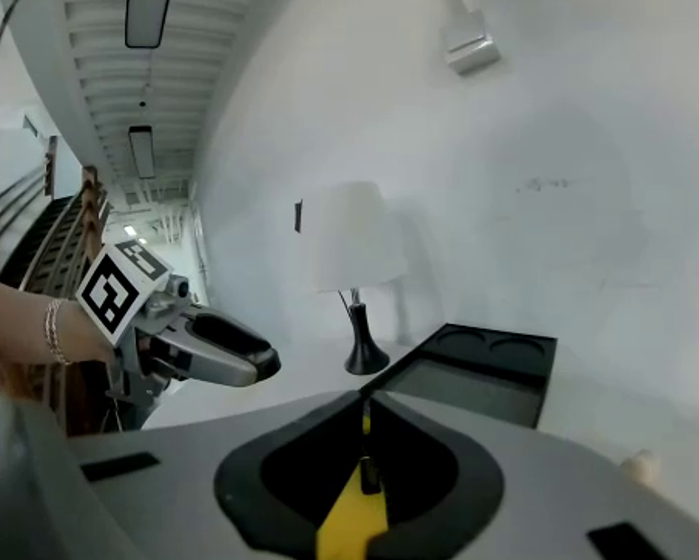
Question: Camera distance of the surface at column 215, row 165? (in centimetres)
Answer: It's 168.6 centimetres away.

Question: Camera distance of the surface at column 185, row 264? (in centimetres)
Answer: It's 370.4 centimetres away.

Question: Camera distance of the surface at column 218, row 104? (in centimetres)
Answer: It's 147.2 centimetres away.

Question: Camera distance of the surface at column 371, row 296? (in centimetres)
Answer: It's 61.1 centimetres away.

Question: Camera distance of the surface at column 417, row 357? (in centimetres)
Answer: It's 35.7 centimetres away.

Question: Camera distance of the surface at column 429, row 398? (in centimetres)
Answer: It's 26.2 centimetres away.

